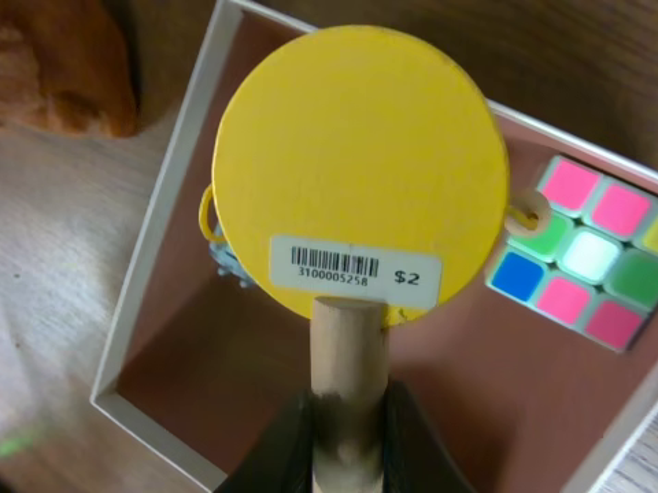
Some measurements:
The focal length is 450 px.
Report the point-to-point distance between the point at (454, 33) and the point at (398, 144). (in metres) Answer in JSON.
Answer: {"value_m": 0.181}
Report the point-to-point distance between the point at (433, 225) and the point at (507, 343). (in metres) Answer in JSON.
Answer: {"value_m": 0.183}
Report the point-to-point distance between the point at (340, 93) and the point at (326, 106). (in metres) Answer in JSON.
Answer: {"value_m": 0.003}
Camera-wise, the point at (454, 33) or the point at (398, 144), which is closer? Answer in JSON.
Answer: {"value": "point at (398, 144)"}
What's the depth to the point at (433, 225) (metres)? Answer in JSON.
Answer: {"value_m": 0.073}
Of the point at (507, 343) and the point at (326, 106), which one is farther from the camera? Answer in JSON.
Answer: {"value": "point at (507, 343)"}
